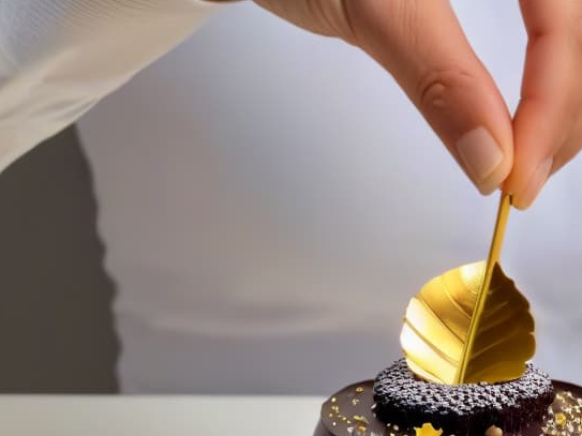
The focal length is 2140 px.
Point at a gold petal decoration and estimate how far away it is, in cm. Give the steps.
Pixel: (471, 322)
Edge pixels: (437, 382), (509, 200)
Size in the image = sqrt((509 - 437)**2 + (382 - 200)**2) = 196 px
Actual size ~ 5.8 cm
Distance from the camera = focal length * actual size / size in the image = 2140 * 5.8 / 196 = 63.3 cm
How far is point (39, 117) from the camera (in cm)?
72.3
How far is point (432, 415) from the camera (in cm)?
60.0
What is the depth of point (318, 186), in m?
0.863
